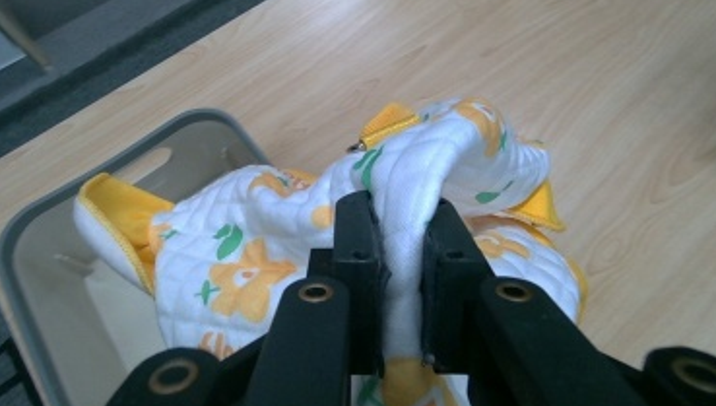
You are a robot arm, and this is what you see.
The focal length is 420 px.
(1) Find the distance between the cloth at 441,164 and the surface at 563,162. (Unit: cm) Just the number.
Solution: 35.5
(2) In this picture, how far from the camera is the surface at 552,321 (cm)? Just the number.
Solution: 6.4
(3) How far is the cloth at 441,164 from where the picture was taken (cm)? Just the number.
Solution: 10.0
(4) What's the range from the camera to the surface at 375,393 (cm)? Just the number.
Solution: 8.5
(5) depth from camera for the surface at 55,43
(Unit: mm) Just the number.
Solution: 1276
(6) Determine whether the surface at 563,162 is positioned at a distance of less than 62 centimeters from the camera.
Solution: yes
